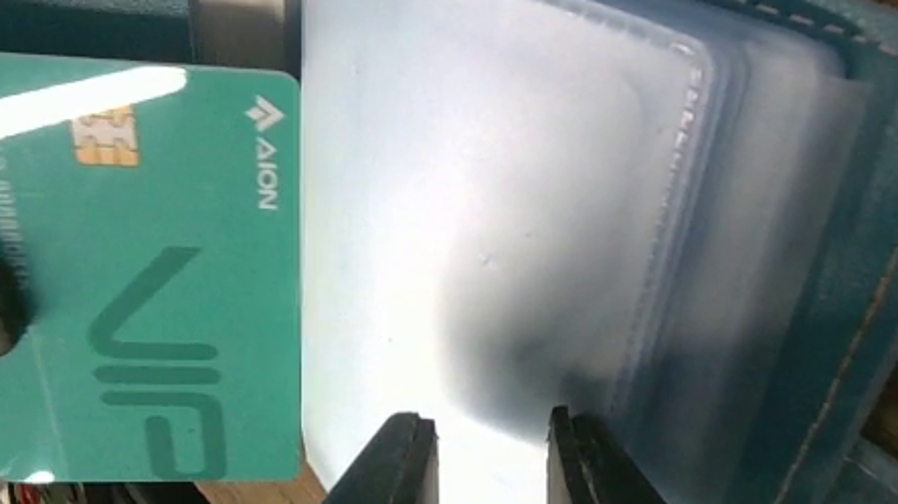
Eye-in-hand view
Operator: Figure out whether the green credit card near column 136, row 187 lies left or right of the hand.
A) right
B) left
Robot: B
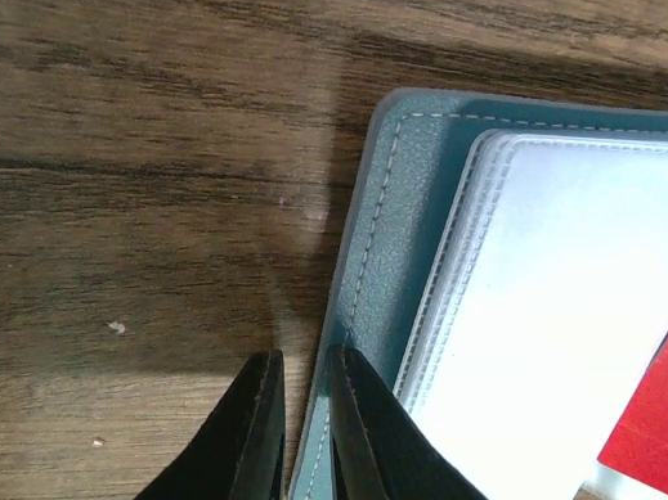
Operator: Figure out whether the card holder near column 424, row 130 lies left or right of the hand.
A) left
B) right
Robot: B
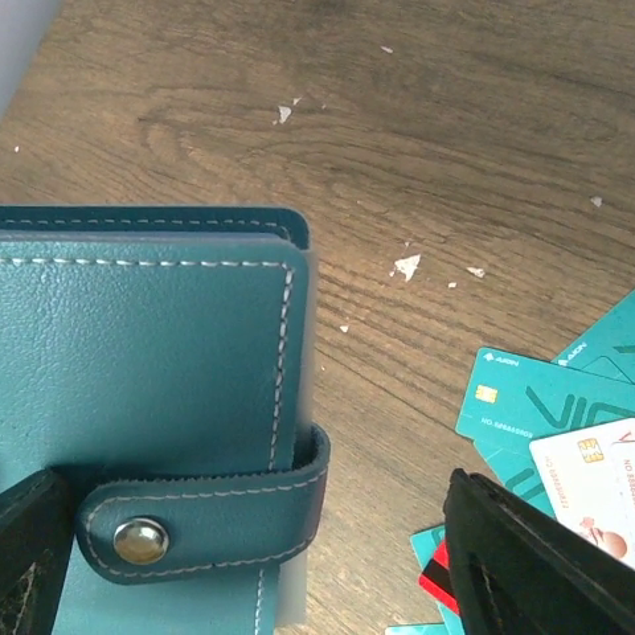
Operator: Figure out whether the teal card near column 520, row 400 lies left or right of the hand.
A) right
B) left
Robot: A
